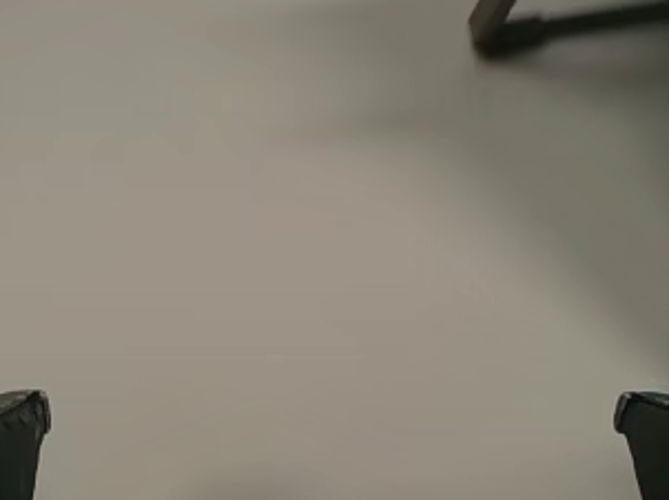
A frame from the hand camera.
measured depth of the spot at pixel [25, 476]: 91 mm
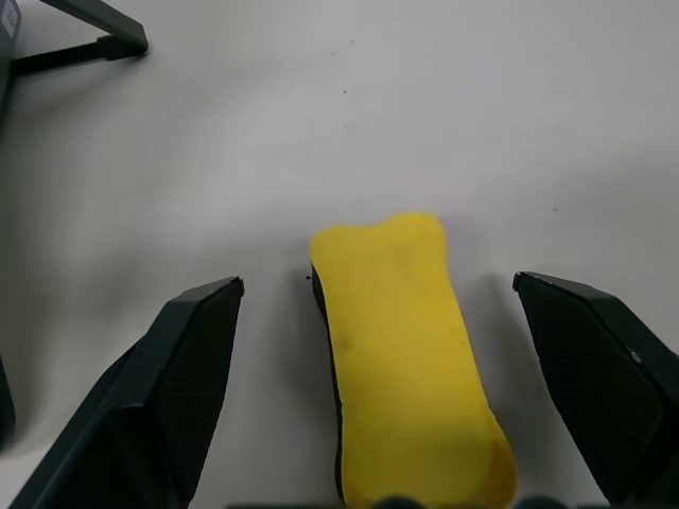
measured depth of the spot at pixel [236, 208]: 131 mm
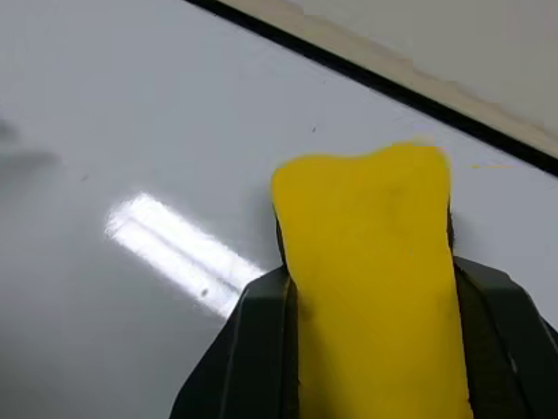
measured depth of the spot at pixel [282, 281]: 92 mm
